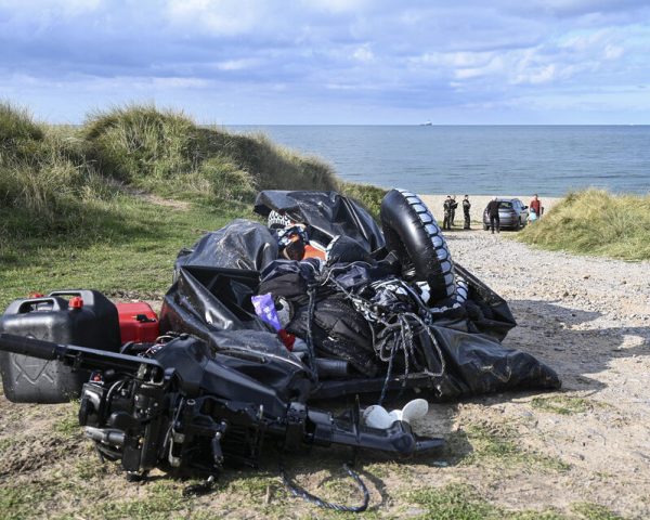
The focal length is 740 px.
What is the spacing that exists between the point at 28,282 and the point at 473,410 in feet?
19.7

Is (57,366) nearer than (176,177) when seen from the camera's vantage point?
Yes

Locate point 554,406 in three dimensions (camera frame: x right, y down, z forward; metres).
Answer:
(1.54, 0.98, 4.97)

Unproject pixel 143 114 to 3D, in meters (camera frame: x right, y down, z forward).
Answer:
(-5.21, -4.18, 21.25)

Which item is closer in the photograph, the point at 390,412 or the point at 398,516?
the point at 398,516

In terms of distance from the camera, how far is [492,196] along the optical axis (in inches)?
2127

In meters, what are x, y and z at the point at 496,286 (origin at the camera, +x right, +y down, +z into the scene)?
(2.40, 0.37, 10.36)

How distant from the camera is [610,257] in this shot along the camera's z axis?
15.4 m

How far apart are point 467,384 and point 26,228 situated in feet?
29.6

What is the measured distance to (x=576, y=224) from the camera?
18188 mm

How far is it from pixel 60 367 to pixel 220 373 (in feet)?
4.20

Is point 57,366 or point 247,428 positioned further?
point 57,366

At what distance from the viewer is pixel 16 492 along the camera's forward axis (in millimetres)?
3570

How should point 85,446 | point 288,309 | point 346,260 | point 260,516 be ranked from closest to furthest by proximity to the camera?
1. point 260,516
2. point 85,446
3. point 288,309
4. point 346,260

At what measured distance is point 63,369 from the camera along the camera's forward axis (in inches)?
183

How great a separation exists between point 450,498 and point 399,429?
1.87 feet

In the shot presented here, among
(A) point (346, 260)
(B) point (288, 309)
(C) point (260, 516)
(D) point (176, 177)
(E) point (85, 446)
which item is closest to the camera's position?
(C) point (260, 516)

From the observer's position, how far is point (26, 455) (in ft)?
13.0

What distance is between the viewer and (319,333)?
5.14 meters

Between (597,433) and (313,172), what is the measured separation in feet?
72.0

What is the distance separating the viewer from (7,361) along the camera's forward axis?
4672 millimetres

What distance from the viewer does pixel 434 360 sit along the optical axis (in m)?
4.98

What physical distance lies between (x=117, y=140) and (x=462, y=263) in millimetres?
10574
